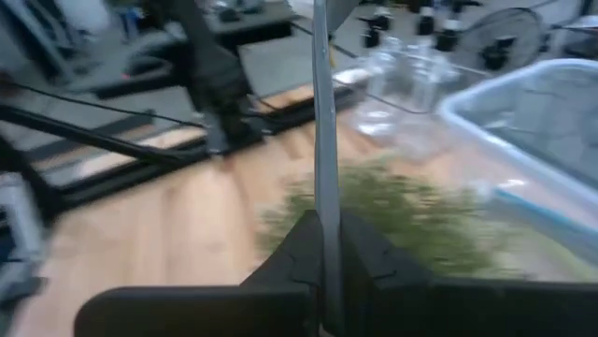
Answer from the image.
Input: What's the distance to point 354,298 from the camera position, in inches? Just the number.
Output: 3
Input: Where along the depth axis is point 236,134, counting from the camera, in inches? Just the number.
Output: 24
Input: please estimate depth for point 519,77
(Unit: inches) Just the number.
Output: 13
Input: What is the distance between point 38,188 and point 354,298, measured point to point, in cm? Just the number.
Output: 64
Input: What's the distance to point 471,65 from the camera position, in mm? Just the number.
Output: 1832
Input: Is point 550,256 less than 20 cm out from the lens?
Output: no
